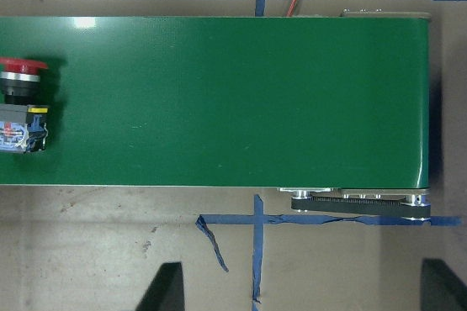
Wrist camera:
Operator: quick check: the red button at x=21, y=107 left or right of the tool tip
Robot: left
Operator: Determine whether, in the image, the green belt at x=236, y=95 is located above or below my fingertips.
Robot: above
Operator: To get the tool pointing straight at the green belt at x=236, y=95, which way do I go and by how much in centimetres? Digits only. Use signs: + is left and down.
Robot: (4.3, -6.6)
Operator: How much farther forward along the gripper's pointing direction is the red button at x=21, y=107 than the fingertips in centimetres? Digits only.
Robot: 17.3
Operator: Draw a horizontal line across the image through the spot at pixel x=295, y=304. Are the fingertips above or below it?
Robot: above
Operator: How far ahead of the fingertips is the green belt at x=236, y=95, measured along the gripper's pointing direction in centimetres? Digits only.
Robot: 19.4
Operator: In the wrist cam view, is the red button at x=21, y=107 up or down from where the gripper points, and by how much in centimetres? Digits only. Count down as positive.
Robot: -5.7
